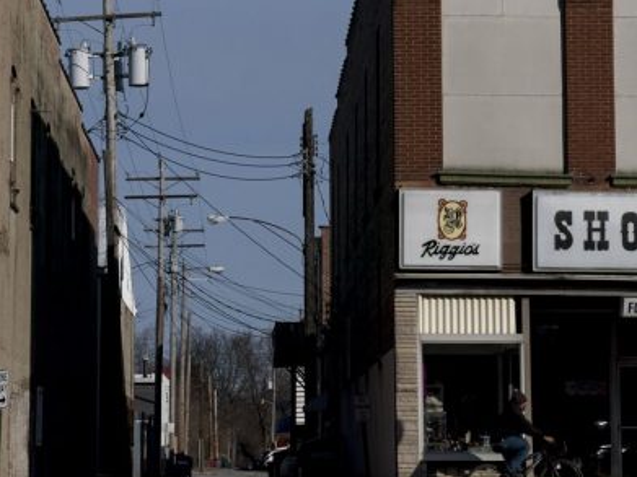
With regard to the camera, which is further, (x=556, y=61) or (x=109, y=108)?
(x=109, y=108)

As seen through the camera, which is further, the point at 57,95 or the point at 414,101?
the point at 57,95

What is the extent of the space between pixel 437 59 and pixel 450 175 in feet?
5.59

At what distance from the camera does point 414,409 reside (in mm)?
28385

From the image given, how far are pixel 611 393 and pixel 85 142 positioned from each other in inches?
859

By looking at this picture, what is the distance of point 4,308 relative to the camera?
28.9 m

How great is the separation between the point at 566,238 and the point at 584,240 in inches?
11.0

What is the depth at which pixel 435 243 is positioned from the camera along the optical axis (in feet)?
92.6

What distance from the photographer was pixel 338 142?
50117mm

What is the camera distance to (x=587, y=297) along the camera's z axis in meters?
28.9

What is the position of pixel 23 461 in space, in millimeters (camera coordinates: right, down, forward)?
(-4811, 3644, 31549)

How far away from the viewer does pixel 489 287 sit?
28.4 meters

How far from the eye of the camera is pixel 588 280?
2861cm

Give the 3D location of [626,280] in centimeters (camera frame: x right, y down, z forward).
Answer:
(452, 62, 2873)

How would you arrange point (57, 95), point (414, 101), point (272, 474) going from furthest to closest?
point (272, 474)
point (57, 95)
point (414, 101)

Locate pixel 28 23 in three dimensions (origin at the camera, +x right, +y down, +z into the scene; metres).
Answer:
(-4.92, -3.65, 32.67)

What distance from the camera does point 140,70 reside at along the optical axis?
161ft

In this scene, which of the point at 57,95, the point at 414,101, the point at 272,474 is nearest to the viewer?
the point at 414,101

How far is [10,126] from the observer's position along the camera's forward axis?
3019 cm

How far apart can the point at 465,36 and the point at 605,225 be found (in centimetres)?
344

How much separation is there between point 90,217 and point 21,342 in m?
17.3

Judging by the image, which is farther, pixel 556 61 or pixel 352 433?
pixel 352 433

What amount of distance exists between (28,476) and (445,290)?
27.4 ft
